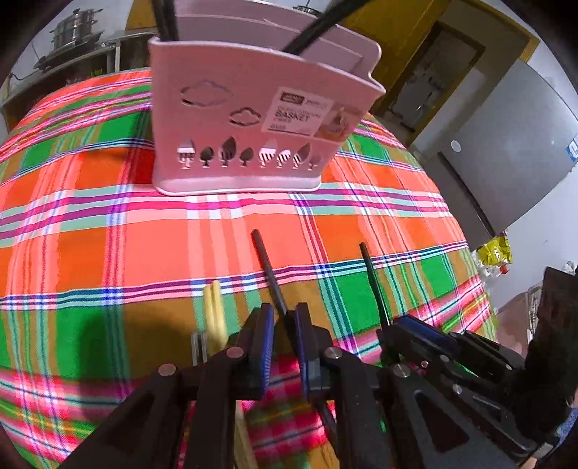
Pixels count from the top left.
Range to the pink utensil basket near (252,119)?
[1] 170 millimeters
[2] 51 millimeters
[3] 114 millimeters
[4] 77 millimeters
3
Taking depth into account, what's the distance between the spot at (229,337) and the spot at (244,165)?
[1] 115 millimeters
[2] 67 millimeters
1
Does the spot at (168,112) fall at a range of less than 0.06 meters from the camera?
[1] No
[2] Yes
1
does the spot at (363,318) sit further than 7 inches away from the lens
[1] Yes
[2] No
2
